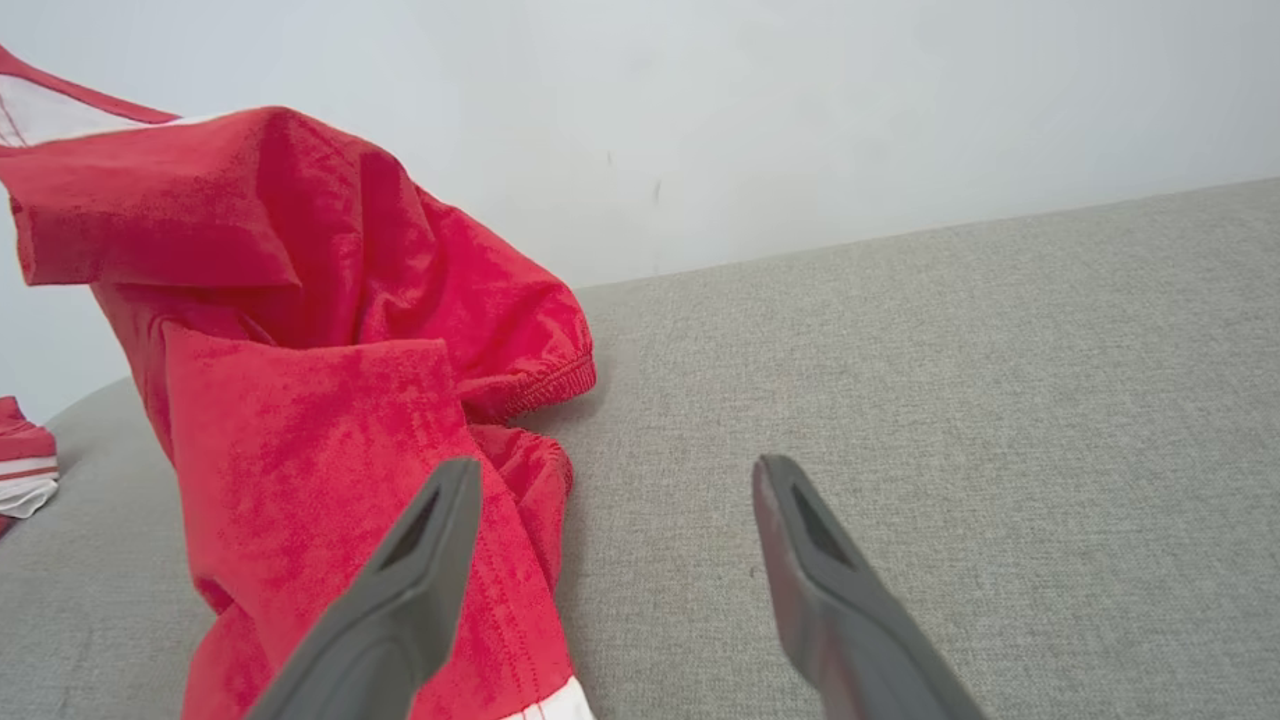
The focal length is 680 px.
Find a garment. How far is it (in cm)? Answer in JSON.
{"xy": [277, 305], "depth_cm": 23.4}
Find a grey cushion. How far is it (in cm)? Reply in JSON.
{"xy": [1149, 414], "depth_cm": 23.1}
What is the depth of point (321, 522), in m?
0.206
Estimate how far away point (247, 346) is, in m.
0.214
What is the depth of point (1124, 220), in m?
0.355
